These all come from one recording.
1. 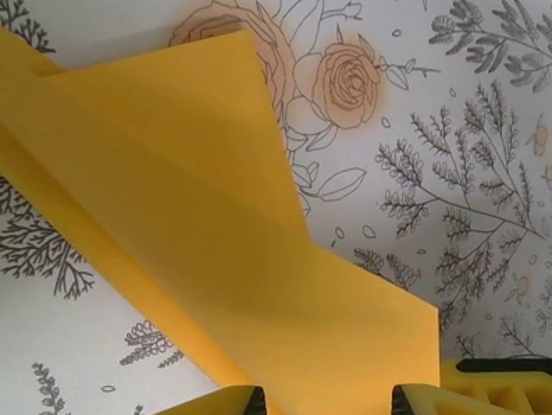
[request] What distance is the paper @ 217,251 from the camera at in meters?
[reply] 0.117 m
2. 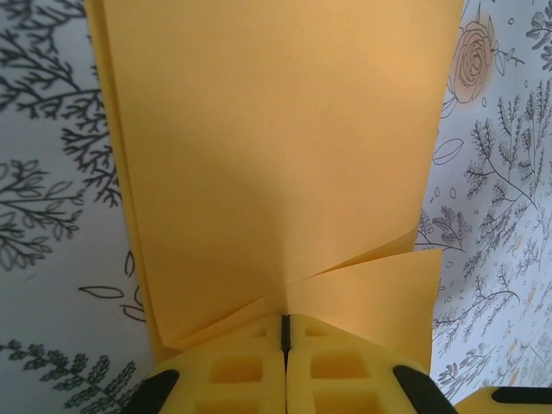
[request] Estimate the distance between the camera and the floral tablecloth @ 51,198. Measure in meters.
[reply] 0.054 m
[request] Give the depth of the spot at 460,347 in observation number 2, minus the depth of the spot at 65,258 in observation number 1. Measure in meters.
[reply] 0.069 m
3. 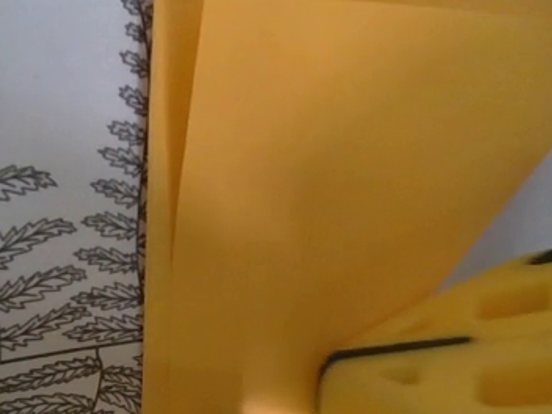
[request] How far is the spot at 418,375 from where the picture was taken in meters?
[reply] 0.080 m
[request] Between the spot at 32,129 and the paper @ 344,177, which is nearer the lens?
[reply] the spot at 32,129
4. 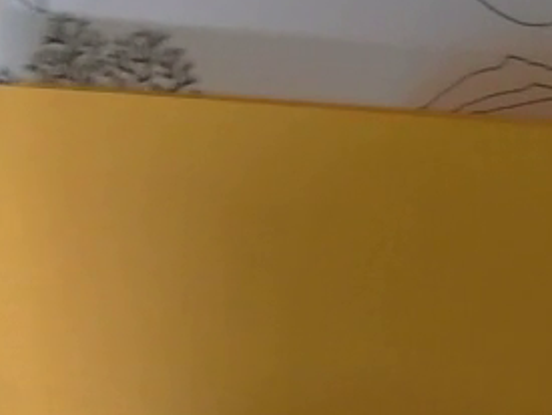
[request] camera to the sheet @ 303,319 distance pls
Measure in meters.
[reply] 0.107 m
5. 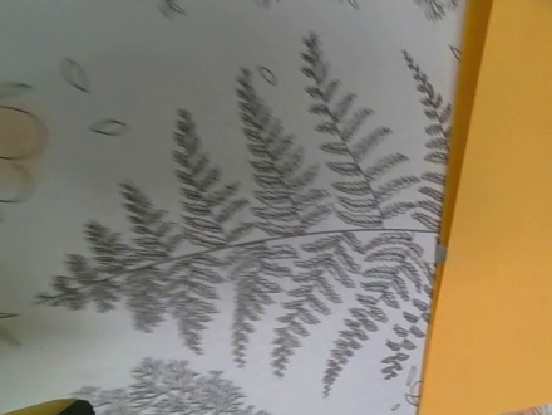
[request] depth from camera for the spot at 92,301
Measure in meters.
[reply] 0.119 m
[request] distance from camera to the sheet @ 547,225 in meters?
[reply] 0.162 m
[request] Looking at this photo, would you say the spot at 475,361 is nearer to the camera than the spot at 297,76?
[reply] no
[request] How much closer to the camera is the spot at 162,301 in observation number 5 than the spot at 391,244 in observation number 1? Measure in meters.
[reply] 0.063 m
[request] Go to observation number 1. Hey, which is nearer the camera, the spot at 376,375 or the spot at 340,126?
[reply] the spot at 376,375
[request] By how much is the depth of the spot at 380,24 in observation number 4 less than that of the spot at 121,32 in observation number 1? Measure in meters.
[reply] 0.027 m
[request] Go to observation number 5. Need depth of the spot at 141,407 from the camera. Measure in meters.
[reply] 0.127 m
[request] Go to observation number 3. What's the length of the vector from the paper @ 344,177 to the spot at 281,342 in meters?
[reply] 0.026 m
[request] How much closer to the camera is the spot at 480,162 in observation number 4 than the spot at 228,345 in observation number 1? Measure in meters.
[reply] 0.030 m
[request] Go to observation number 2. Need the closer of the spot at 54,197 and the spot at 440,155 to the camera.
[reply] the spot at 54,197
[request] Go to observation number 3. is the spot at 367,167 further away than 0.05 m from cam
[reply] yes
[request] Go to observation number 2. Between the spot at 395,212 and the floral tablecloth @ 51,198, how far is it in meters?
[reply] 0.096 m
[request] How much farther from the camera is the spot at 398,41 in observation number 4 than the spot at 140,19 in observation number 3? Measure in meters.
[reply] 0.030 m
